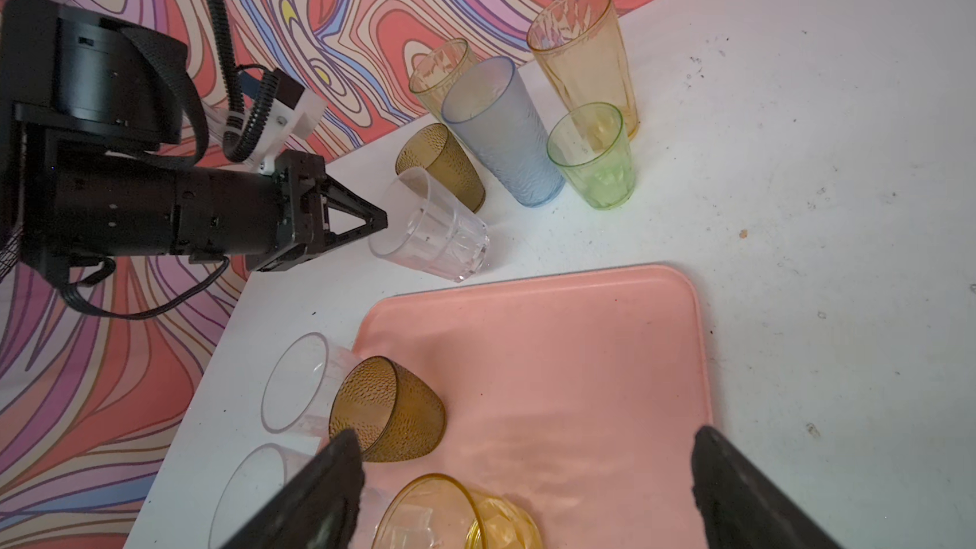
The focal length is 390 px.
To the gripper's fingertips, which is closer: the pink tray seen at column 563, row 365 or the dimpled olive-brown tumbler seen at column 463, row 181? The pink tray
to avoid bumping into the amber tumbler seen at column 387, row 403, should the gripper go left or right? Right
In the image, is the amber tumbler seen at column 387, row 403 up or down from the dimpled olive-brown tumbler seen at column 463, row 181? Down
Is the amber tumbler seen at column 387, row 403 closer to the camera or farther from it than the dimpled olive-brown tumbler seen at column 463, row 181? Closer
